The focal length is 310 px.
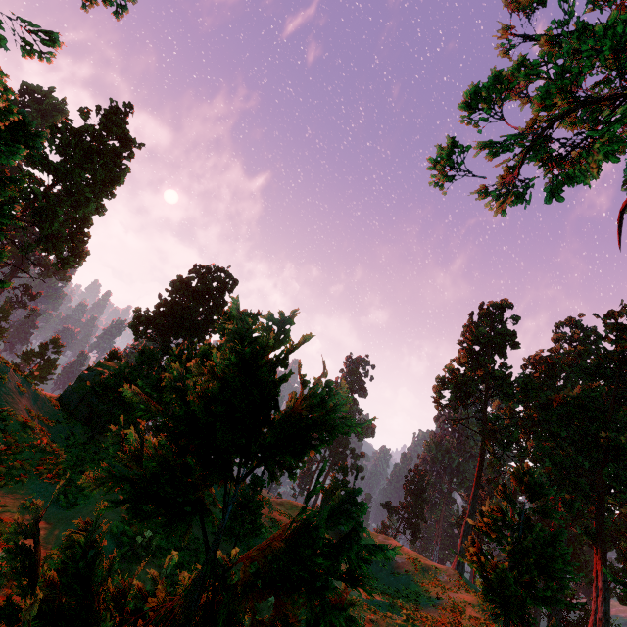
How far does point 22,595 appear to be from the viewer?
164cm

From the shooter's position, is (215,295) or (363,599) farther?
(215,295)

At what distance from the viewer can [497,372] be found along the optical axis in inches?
1300

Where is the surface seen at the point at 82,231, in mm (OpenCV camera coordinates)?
(-25344, -8986, 34438)

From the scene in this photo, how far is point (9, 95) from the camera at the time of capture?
28.7 ft

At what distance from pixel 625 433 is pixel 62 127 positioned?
55.8m

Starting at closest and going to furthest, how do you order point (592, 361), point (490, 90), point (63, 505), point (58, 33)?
1. point (58, 33)
2. point (63, 505)
3. point (490, 90)
4. point (592, 361)

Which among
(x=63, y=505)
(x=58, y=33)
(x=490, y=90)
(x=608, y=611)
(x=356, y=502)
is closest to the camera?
(x=356, y=502)

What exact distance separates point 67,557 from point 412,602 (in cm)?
3191

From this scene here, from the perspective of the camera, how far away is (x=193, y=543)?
1408 centimetres

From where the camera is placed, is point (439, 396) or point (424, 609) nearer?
point (424, 609)

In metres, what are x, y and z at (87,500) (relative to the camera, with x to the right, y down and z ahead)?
(-8.23, 6.80, 11.43)

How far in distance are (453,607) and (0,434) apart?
30.3m

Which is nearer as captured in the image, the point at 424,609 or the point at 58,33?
the point at 58,33

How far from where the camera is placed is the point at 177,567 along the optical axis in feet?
36.2

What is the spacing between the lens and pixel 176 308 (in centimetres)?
3853

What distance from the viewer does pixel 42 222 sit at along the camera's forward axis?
3044 cm

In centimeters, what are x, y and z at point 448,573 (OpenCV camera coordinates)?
(1245, 2404, 2897)

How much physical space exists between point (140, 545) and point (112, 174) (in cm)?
3686

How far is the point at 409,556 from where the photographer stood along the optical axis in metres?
30.2

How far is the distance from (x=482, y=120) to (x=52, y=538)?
24574mm

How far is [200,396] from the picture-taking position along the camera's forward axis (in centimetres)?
181

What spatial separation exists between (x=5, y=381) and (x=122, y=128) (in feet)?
111
